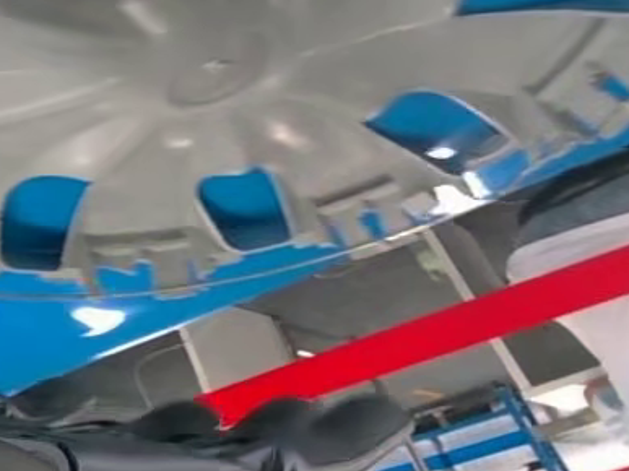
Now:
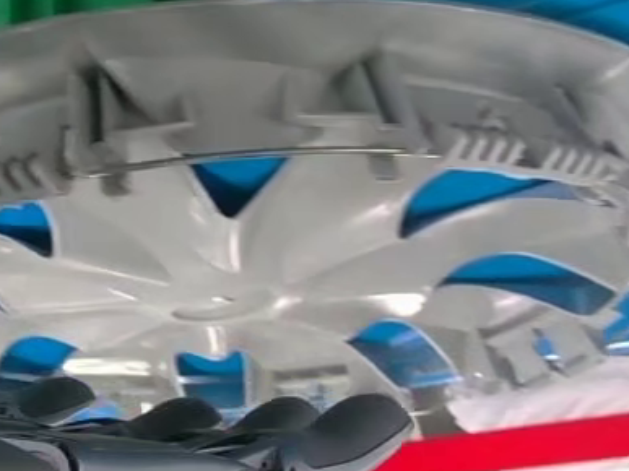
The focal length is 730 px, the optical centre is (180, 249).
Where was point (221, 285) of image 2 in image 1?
[206, 33]
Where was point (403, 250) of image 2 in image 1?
out of view
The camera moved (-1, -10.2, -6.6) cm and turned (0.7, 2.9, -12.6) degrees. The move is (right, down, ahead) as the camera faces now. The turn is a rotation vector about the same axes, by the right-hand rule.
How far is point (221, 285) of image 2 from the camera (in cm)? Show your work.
Same point in image 1: (206, 33)
Lens distortion: small
Without the rotation = (206, 33) rotated by (-0.7, -2.9, 12.6) degrees = (215, 50)
Disparity in y = 50 - 285 = -235 px
Pixels from centre = 50 - 249 = -199 px
Depth = (focal length * move down - pixels from centre * move ahead) / disparity = (730 * (-10.2) - (-199) * (-6.6)) / (-235) = (-7446 - 1313.4) / (-235) = -8759.4 / (-235) = 37.3 cm
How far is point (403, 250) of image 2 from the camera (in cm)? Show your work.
Same point in image 1: out of view, so can't triangulate
Estimated depth ≈ 36.1 cm
